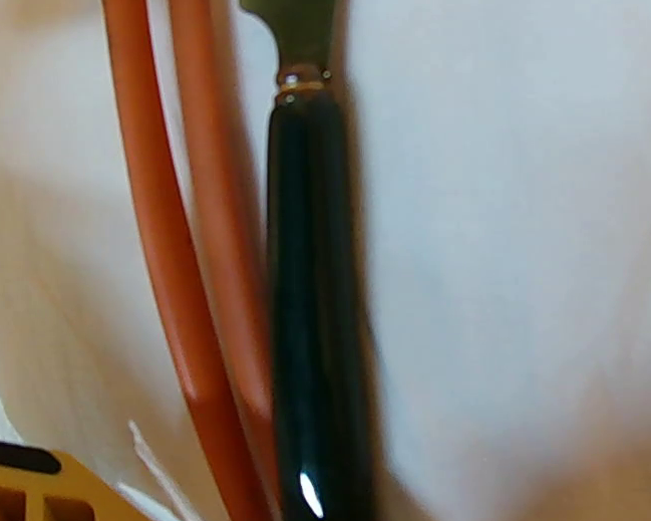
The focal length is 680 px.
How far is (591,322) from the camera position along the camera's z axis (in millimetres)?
71

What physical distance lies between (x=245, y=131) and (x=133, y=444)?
2.90 inches

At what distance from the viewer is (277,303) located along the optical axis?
91mm

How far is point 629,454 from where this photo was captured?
7.0 centimetres

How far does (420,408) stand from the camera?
3.43 inches

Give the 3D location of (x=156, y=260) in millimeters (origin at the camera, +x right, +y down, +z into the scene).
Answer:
(-26, 0, 102)

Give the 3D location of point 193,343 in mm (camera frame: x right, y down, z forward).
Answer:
(-21, 13, 102)

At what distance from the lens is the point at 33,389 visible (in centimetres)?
16.2

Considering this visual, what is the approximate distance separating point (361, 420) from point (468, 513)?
0.064ft

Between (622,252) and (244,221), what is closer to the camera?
(622,252)

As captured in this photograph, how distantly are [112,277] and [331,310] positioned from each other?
0.192 feet

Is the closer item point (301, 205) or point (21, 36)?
point (301, 205)

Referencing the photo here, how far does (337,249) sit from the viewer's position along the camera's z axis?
0.286 ft

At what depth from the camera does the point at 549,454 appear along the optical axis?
76mm

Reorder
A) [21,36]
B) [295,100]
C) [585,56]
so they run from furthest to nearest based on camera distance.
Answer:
1. [21,36]
2. [295,100]
3. [585,56]

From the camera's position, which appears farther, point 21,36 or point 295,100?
point 21,36

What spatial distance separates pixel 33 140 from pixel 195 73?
0.218 feet

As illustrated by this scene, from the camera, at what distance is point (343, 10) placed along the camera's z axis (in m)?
0.084

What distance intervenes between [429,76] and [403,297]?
0.028 m

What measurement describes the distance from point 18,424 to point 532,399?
15.3cm

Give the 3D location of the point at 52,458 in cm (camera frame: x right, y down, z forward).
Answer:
(-5.2, 3.5, 11.1)

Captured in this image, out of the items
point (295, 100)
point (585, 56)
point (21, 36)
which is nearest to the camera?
point (585, 56)

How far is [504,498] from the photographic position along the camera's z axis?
81mm
